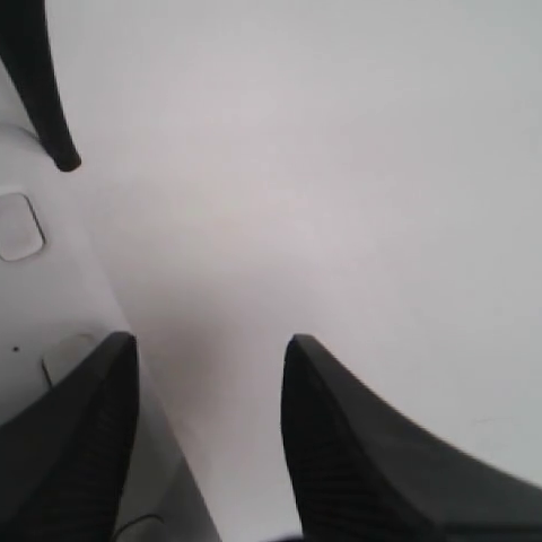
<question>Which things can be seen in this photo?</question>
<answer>Gripper fingers, a white panelled object, a black rod, a pale surface</answer>
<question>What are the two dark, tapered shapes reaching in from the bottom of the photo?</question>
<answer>Gripper fingers</answer>
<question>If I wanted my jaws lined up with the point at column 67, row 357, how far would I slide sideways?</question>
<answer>Close to 3.3 cm to the left.</answer>
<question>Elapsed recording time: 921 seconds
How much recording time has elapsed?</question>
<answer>The elapsed recording time is 921 seconds.</answer>
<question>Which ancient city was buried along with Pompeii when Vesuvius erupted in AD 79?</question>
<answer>Herculaneum</answer>
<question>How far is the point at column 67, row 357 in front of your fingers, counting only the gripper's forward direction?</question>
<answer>The point at column 67, row 357 is 1.0 cm ahead.</answer>
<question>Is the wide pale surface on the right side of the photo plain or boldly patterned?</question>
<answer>Plain</answer>
